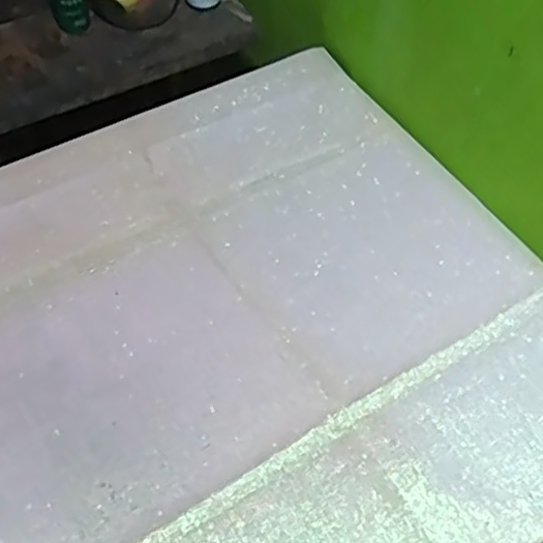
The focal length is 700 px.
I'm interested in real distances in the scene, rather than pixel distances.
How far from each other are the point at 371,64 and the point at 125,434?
0.520 meters

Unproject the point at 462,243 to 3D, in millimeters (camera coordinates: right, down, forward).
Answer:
(202, -29, 738)

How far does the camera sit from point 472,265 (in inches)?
28.35

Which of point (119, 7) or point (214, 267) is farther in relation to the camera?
point (119, 7)

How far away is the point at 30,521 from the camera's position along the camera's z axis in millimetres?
550

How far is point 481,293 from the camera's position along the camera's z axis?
699mm

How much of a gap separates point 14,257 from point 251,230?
0.793 feet

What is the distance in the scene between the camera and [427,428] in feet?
1.995

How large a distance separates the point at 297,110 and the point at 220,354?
1.087 ft

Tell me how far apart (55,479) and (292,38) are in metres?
0.639

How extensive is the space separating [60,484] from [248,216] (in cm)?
32.8

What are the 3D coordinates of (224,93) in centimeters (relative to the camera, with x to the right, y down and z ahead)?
(-5.6, -21.4, 84.6)

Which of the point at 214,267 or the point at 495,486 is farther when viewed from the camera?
the point at 214,267

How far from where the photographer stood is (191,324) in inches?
26.14

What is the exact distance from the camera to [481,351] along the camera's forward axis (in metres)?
0.656

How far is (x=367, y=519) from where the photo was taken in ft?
1.824

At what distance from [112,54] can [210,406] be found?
521 millimetres

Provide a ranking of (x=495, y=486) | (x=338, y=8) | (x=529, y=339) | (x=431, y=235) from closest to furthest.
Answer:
(x=495, y=486) → (x=529, y=339) → (x=431, y=235) → (x=338, y=8)

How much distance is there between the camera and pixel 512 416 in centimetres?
62.1

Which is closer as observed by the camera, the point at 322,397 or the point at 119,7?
the point at 322,397

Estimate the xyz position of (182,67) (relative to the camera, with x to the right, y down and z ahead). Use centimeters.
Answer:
(-11.8, -27.0, 93.1)

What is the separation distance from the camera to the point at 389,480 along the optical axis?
0.577 metres

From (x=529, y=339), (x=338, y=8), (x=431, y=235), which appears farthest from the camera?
(x=338, y=8)
